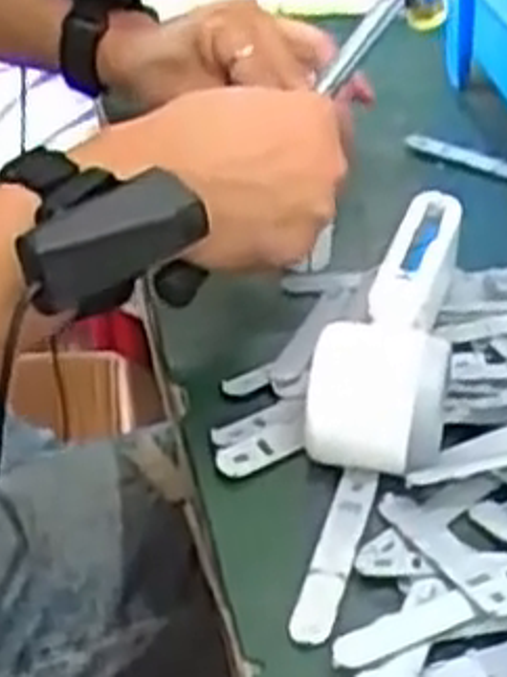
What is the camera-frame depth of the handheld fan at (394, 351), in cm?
58.8
